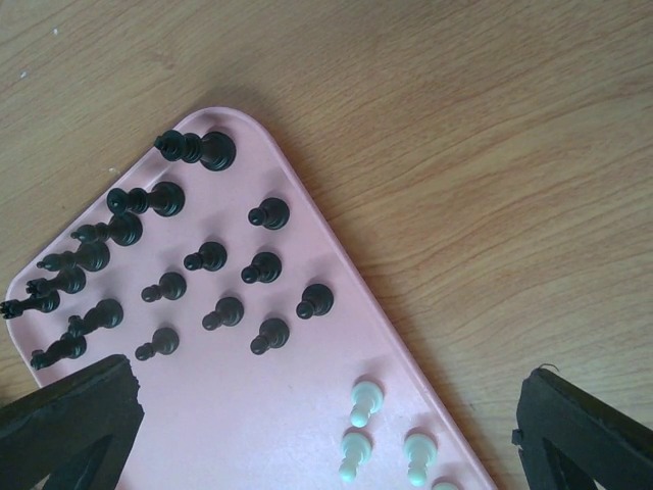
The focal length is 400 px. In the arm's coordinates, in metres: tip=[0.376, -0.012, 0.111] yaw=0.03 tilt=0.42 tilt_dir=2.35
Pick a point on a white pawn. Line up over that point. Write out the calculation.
White pawn: at (365, 393)
Spot straight below the gripper: (394, 287)
Gap right in the picture ~ -0.012 m
Gap up in the picture ~ -0.053 m
Picture right, in the arm's axes = (cos(yaw), sin(yaw)) = (cos(0.03), sin(0.03)) = (1.000, 0.030)
Picture up, in the arm's axes = (-sin(yaw), cos(yaw)) = (-0.030, 1.000)
Move = gap right * picture right + gap up * picture up = -0.012 * (1.000, 0.030) + (-0.053) * (-0.030, 1.000) = (-0.010, -0.053) m
Target = tip + move = (0.376, -0.012) + (-0.010, -0.053) = (0.366, -0.065) m
Length of the move = sqrt((-0.010)**2 + (-0.053)**2) = 0.054 m
Lined up before the move (within 0.02 m)? 0.054 >= 0.02, so no
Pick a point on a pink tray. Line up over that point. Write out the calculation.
Pink tray: at (237, 419)
Spot straight below the gripper: (394, 287)
Gap right in the picture ~ -0.086 m
Gap up in the picture ~ -0.083 m
Picture right, in the arm's axes = (cos(yaw), sin(yaw)) = (cos(0.03), sin(0.03)) = (1.000, 0.030)
Picture up, in the arm's axes = (-sin(yaw), cos(yaw)) = (-0.030, 1.000)
Move = gap right * picture right + gap up * picture up = -0.086 * (1.000, 0.030) + (-0.083) * (-0.030, 1.000) = (-0.084, -0.086) m
Target = tip + move = (0.376, -0.012) + (-0.084, -0.086) = (0.292, -0.098) m
Length of the move = sqrt((-0.084)**2 + (-0.086)**2) = 0.120 m
Lined up before the move (within 0.02 m)? 0.120 >= 0.02, so no
